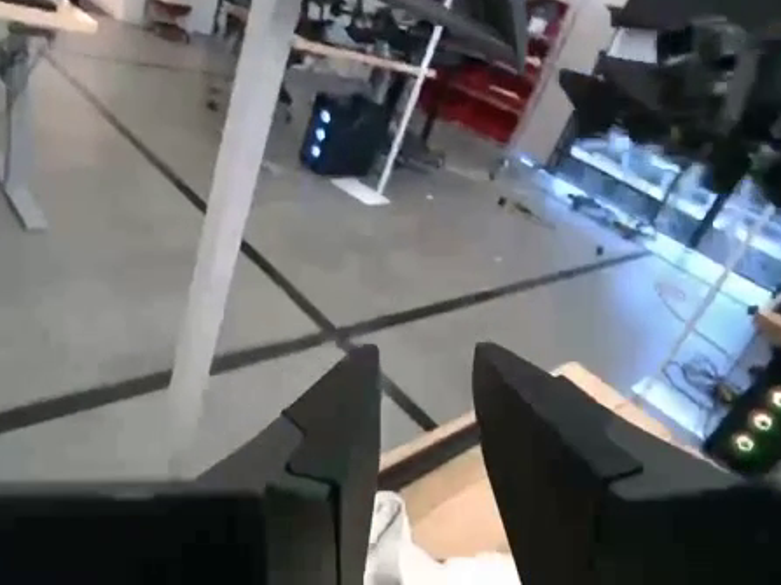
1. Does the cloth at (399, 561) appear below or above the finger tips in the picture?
below
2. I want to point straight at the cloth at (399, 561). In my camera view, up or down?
down
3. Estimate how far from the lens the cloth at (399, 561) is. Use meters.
0.439
